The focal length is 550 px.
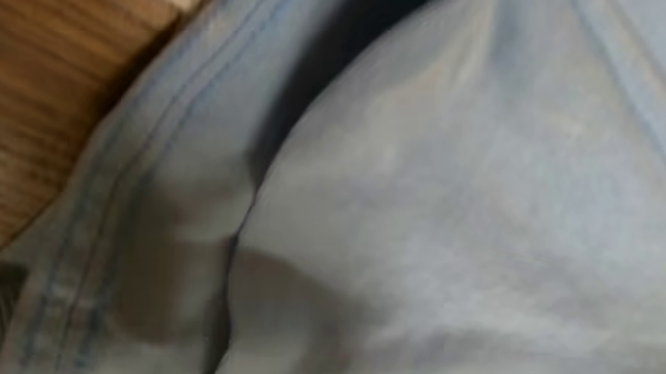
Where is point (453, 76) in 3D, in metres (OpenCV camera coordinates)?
(0.025, -0.023, 0.116)

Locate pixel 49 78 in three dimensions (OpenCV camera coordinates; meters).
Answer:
(-0.051, -0.020, 0.101)

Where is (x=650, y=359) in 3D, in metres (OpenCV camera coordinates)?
(0.112, 0.061, 0.186)

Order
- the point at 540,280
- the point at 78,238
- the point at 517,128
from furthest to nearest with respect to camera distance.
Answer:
the point at 540,280 > the point at 517,128 > the point at 78,238

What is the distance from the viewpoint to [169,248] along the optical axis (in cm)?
11.6

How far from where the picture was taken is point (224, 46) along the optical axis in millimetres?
105

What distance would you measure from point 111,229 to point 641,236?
14.6 centimetres

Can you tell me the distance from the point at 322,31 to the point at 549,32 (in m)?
0.050

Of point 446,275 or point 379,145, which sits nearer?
point 379,145

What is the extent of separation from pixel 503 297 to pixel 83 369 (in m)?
0.109

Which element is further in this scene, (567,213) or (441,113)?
(567,213)

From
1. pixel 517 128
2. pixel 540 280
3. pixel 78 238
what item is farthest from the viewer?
pixel 540 280

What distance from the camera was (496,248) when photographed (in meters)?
0.145

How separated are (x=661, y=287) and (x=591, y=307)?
0.028 metres

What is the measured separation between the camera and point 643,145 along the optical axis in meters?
0.143

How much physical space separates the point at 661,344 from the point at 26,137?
0.203m

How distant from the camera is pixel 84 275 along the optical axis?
106mm

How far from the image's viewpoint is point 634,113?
0.138 m

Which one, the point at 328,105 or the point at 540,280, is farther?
the point at 540,280

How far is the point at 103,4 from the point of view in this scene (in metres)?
0.098

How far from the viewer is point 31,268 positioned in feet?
0.335

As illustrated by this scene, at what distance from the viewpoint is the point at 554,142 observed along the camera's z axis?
13.4cm

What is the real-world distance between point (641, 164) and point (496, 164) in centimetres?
4.5
